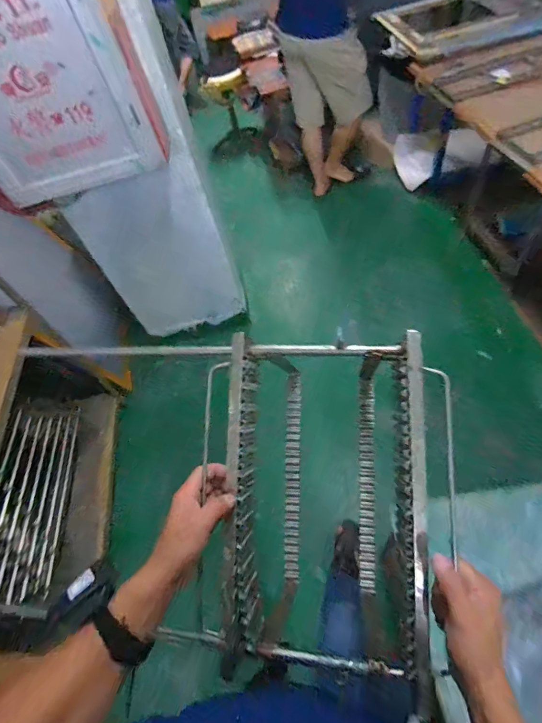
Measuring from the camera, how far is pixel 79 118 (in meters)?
1.01

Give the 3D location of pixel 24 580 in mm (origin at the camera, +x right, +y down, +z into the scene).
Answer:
(-720, 638, 1094)

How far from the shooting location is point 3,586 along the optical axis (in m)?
1.02

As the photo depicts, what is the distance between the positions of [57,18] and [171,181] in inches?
24.47

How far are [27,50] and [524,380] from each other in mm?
2044

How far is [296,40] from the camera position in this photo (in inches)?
80.69

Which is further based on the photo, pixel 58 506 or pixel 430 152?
pixel 430 152

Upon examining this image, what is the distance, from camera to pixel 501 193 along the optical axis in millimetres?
1857

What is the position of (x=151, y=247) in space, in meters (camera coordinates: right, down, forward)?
(-0.530, -0.507, 1.659)

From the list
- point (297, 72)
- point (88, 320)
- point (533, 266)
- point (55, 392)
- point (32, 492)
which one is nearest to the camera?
point (32, 492)

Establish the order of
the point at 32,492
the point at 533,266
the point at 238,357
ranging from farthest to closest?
the point at 533,266 → the point at 32,492 → the point at 238,357

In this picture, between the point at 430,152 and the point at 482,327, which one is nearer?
the point at 482,327

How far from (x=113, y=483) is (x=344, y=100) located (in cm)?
239.6

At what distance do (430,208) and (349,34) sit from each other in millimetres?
1033

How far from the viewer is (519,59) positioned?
1.53 m

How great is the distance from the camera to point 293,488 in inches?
26.19

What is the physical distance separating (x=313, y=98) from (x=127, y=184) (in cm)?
141.2

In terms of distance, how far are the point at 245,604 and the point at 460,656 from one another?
243mm

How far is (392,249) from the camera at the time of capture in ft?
8.39

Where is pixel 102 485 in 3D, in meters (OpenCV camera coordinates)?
(-0.754, 0.555, 1.671)

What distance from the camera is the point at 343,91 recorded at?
214.5 centimetres

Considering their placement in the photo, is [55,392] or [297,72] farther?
[297,72]

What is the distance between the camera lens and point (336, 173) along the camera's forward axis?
2555 mm
